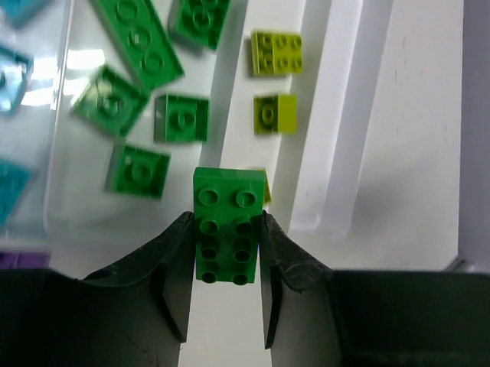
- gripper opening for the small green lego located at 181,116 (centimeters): 3.6
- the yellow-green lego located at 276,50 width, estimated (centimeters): 3.1
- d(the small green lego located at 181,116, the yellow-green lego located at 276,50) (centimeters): 9.8
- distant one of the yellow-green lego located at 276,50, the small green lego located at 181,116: yellow-green lego
